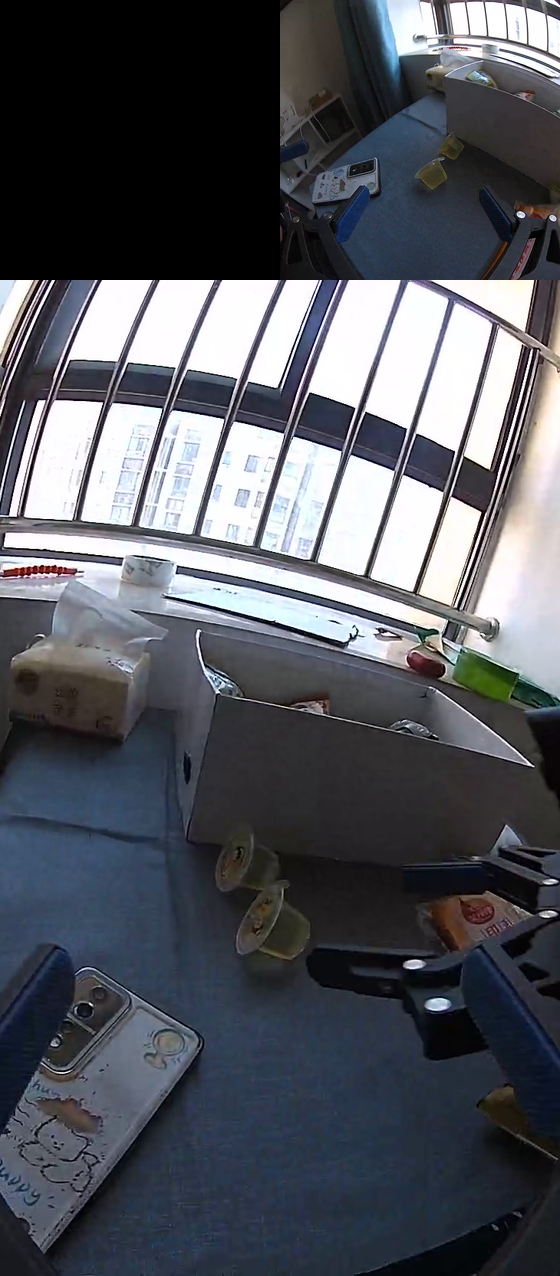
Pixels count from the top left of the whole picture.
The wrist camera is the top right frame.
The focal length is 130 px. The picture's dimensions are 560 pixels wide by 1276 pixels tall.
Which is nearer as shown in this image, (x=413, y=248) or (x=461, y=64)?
(x=413, y=248)

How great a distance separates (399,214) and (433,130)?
180 mm

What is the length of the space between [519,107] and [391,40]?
58.0cm

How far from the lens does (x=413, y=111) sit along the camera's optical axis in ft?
1.140

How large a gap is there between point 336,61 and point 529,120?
1.070 m

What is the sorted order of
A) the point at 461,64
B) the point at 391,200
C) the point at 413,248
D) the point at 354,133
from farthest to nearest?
1. the point at 354,133
2. the point at 461,64
3. the point at 391,200
4. the point at 413,248

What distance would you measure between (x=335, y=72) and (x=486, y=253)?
112.5 centimetres

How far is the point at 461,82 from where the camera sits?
17.1 centimetres

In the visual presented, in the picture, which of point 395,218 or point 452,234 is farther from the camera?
point 395,218

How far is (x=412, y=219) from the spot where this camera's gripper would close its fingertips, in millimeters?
69

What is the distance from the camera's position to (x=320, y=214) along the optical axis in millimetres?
166

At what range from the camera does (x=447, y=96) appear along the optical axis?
0.208m

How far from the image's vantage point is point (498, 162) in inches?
7.69

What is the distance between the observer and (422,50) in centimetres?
66.0

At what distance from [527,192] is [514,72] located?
27.8 cm

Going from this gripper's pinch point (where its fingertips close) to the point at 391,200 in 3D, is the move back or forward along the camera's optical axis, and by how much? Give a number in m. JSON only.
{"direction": "forward", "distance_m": 0.054}

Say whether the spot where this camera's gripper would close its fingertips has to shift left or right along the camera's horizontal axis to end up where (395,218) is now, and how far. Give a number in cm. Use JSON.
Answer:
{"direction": "left", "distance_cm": 3.9}

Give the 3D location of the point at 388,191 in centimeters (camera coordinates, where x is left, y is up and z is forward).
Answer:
(5.0, -7.9, 19.3)

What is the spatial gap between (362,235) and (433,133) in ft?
0.756

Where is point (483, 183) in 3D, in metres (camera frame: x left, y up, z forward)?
(-0.095, -0.064, 0.175)

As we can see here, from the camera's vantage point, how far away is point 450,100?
0.211 m

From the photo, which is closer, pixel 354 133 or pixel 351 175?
pixel 351 175

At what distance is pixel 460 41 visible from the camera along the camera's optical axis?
767mm

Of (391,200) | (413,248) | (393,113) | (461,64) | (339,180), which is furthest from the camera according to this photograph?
(393,113)

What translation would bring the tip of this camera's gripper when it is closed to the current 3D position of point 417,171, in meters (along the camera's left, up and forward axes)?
(0.008, -0.005, 0.086)

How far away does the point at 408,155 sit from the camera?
240 mm

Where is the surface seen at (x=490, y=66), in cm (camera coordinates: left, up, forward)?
(-18.5, 20.0, 27.8)
